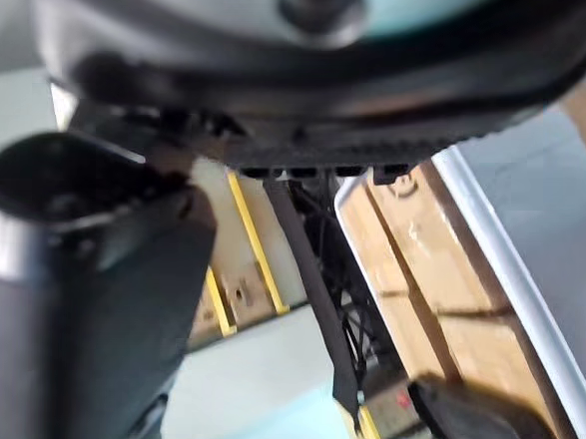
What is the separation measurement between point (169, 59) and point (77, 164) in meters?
0.024

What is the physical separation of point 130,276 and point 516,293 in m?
0.398

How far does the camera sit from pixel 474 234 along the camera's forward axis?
370mm

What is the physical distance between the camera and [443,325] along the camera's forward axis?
45.8 centimetres

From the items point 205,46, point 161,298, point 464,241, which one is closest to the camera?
point 205,46

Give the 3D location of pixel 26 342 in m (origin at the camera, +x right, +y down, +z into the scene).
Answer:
(-0.041, 0.019, 0.046)

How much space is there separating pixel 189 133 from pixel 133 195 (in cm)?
1.6

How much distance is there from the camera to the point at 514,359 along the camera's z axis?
354 mm

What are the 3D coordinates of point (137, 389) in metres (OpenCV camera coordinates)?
(-0.036, 0.040, 0.069)

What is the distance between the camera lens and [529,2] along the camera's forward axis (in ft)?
0.138

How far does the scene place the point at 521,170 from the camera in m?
0.387

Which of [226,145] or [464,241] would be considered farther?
[464,241]

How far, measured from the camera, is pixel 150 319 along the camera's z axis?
0.064 meters

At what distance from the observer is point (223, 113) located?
0.054 metres

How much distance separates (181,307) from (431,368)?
0.543 meters

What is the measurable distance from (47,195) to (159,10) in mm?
31

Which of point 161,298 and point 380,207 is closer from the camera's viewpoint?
point 161,298

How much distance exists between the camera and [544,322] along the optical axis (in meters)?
0.320

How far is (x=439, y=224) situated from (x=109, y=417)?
0.410m

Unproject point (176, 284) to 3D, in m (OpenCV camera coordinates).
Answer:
(-0.027, 0.015, 0.069)

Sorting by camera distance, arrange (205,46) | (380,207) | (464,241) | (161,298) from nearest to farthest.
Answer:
(205,46)
(161,298)
(464,241)
(380,207)

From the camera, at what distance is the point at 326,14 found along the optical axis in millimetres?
43
